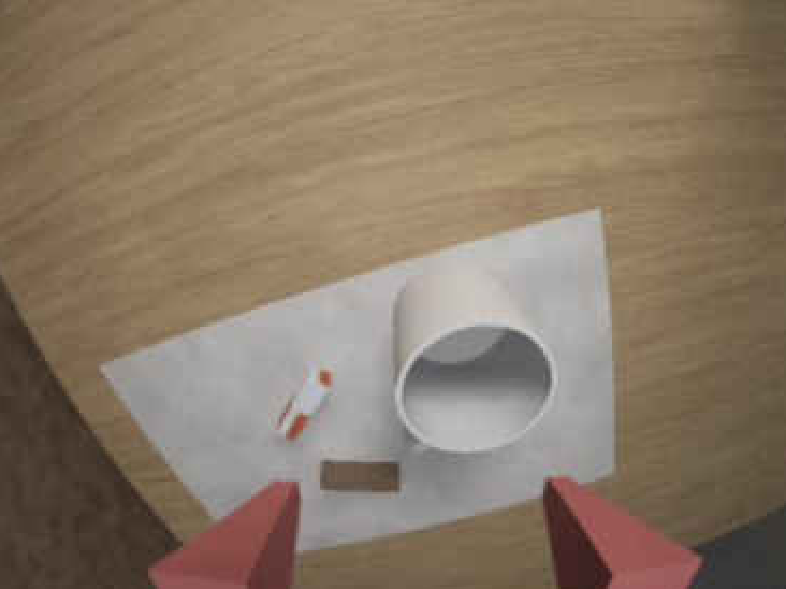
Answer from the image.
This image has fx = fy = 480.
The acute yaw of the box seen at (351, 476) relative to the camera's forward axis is 81 deg.
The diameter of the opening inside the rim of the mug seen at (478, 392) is 9 centimeters.
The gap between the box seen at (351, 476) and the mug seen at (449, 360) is 9 centimeters.
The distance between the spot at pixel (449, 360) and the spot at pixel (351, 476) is 14 centimeters.
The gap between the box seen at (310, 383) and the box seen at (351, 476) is 4 centimeters.
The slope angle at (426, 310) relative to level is 89 deg.
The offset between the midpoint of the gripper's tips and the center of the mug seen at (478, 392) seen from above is 8 centimeters.
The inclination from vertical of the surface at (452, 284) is 2 deg.
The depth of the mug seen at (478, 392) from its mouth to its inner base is 10 centimeters.
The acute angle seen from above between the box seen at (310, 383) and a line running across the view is 58 deg.
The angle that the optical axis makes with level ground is 65 deg.
